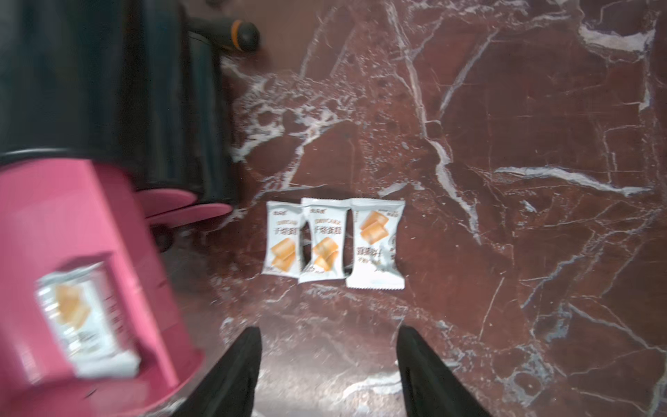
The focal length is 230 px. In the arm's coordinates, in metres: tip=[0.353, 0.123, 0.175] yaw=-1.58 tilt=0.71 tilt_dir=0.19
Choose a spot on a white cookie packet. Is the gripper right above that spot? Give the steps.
White cookie packet: pixel (283, 259)
Going straight down, the gripper lands at: (353, 293)
Error right in the image ≈ -0.072 m
Error up in the image ≈ 0.031 m
Image right, in the arm's axes = (cos(yaw), sin(yaw)) = (cos(-1.58), sin(-1.58)) = (-0.009, -1.000)
Image up, in the arm's axes = (-sin(yaw), cos(yaw)) = (1.000, -0.009)
Move = error right × image right + error up × image up = -0.072 × (-0.009, -1.000) + 0.031 × (1.000, -0.009) = (0.032, 0.072) m
Goal = tip + move = (0.353, 0.123) + (0.032, 0.072) = (0.385, 0.195) m
Length of the move = √(0.032² + 0.072²) = 0.079 m
Lined up (within 0.02 m)? 0.079 ≥ 0.02, so no
